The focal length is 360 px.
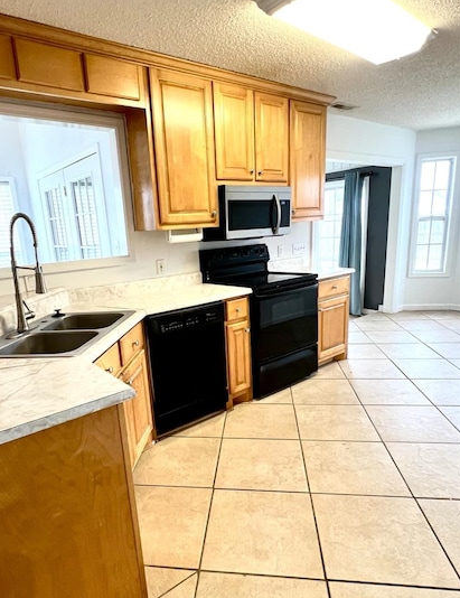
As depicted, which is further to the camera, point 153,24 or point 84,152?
point 84,152

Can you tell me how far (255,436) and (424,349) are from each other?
255 centimetres

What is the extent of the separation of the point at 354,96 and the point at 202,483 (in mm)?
3557

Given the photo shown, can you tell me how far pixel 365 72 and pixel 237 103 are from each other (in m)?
0.99

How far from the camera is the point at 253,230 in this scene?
3001 millimetres

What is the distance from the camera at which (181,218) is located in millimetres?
2580

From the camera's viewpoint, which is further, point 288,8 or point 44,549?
point 288,8

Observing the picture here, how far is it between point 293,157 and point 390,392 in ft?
7.14

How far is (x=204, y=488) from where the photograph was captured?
6.20ft

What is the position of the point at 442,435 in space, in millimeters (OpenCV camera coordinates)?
(1375, 895, 2398)

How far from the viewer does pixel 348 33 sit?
209 cm

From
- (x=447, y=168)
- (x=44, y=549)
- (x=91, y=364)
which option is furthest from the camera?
(x=447, y=168)

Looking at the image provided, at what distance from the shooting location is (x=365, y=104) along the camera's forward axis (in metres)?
3.81

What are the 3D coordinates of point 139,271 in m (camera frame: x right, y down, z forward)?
(-0.72, -0.21, 2.73)

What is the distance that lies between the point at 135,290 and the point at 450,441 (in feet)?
7.71

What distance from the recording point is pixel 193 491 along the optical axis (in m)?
1.87

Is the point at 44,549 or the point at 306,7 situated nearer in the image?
the point at 44,549

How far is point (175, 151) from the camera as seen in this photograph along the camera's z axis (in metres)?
2.51

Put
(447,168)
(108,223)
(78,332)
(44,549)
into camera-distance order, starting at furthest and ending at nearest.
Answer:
(447,168) → (108,223) → (78,332) → (44,549)

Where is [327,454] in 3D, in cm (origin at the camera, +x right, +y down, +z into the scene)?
(58, 95, 219)

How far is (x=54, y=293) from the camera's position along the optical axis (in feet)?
7.14

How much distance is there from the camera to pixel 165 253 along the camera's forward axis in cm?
287

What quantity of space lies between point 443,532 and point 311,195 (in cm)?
277
